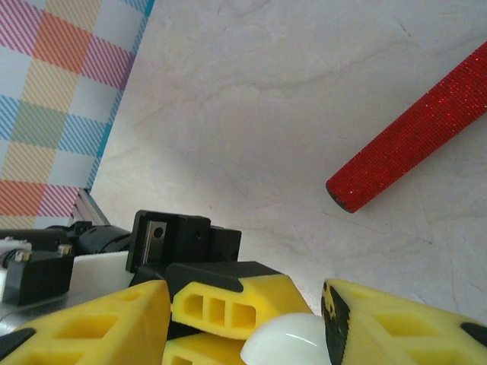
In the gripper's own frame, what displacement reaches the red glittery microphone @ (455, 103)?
right 155 mm, then up 30 mm, then forward 153 mm
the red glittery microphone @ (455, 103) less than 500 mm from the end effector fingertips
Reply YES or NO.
YES
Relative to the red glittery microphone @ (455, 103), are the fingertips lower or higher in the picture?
lower
